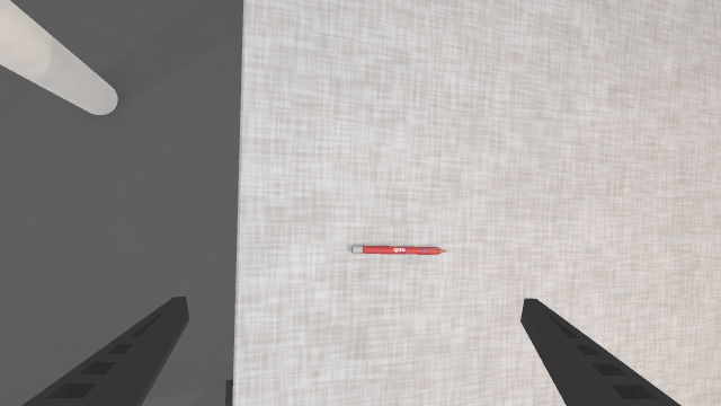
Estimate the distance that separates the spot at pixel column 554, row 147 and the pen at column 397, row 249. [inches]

roughly 9.5 inches

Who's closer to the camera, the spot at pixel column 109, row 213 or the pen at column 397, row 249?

the pen at column 397, row 249

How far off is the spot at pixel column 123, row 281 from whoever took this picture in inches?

roughly 41.6 inches

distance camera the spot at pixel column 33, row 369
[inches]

roughly 39.4 inches

